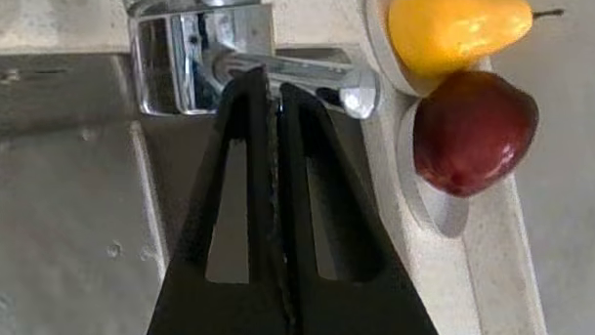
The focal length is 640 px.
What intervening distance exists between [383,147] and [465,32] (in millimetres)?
99

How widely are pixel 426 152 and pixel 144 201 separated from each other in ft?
0.802

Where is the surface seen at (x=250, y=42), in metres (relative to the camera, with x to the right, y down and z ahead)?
(-0.016, -0.040, 0.203)

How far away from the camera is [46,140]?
484 millimetres

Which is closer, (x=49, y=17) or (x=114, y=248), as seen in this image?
(x=49, y=17)

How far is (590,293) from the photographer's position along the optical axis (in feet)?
1.718

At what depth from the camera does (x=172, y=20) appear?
195 millimetres

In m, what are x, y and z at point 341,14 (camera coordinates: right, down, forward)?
(0.029, -0.107, 0.445)

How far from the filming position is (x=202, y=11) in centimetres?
19.5

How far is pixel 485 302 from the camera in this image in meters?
0.542

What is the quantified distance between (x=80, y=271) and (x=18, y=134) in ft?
0.393

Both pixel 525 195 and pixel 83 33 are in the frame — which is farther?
pixel 525 195

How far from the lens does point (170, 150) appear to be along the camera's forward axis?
1.793 ft

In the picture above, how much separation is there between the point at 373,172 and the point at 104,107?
0.664ft

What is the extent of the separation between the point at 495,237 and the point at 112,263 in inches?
12.14

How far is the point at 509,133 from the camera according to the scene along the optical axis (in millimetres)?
448

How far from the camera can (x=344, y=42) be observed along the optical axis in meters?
0.443

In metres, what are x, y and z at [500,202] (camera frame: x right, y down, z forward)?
(0.156, 0.026, 0.530)

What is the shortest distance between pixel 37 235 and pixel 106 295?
0.078 m

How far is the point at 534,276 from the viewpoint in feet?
1.759
